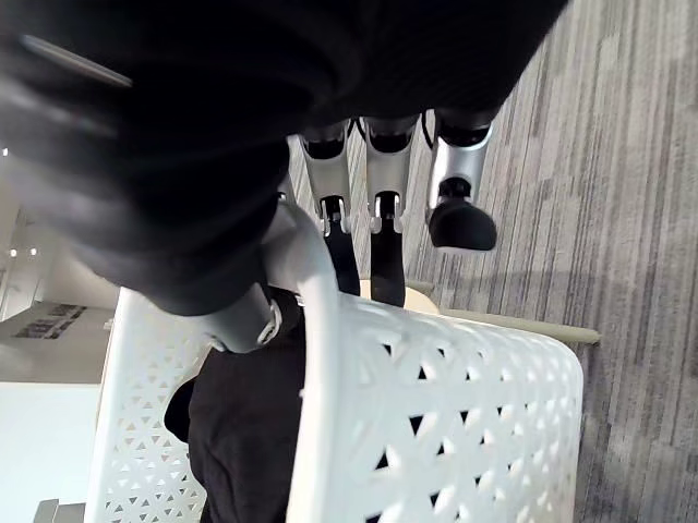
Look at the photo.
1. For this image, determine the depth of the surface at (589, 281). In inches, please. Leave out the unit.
22.1
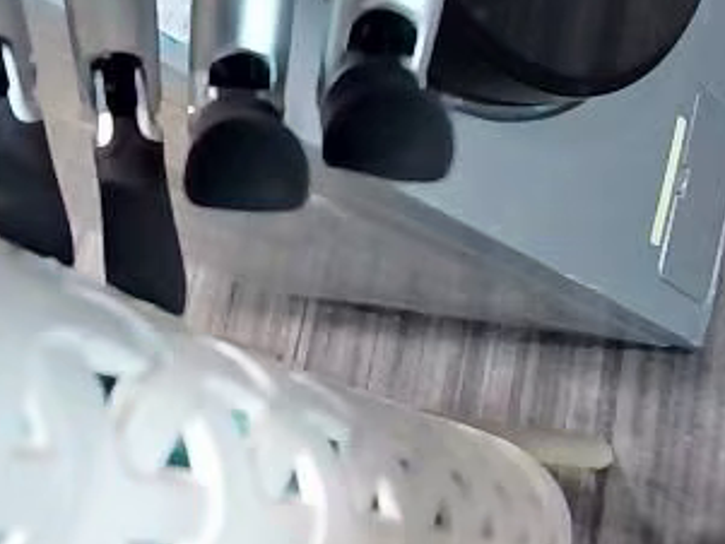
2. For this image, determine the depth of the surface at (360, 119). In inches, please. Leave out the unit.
4.9
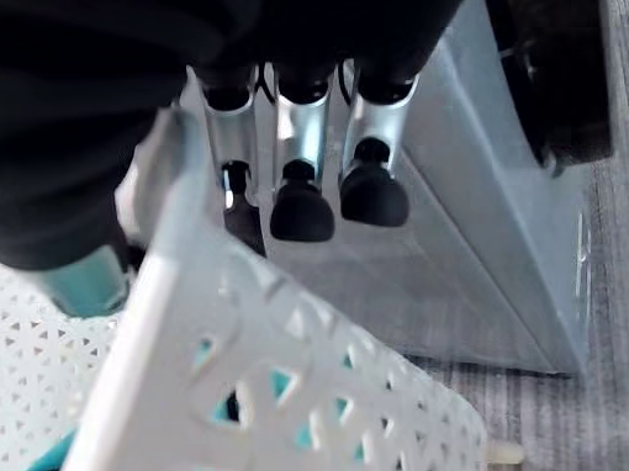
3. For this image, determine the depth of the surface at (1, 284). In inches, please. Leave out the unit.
8.3
